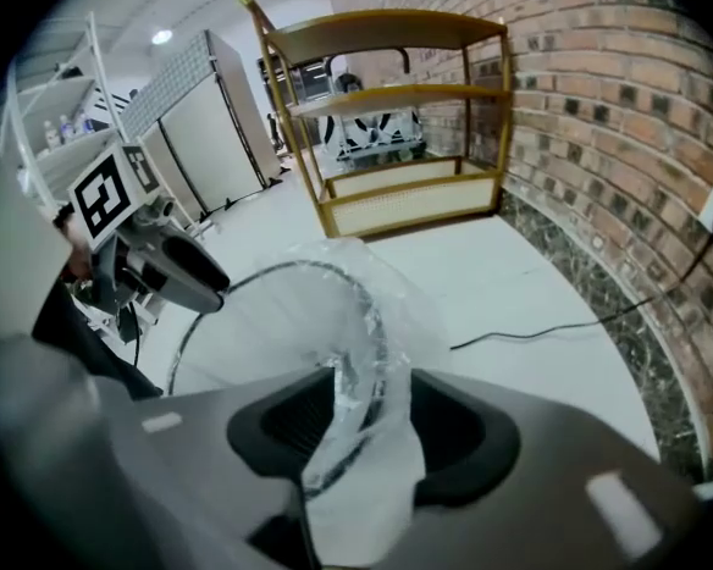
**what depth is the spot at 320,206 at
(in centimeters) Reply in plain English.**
The distance between the lens and the spot at 320,206 is 53.0 centimeters.

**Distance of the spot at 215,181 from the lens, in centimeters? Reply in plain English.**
The spot at 215,181 sits 156.4 centimeters from the camera.

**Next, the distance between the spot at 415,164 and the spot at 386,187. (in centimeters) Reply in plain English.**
The spot at 415,164 and the spot at 386,187 are 33.3 centimeters apart.

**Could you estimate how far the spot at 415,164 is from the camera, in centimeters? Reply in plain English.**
The spot at 415,164 appears at a camera distance of 68.3 centimeters.

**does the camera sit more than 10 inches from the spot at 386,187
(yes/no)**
yes

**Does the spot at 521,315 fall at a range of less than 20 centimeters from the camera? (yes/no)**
no

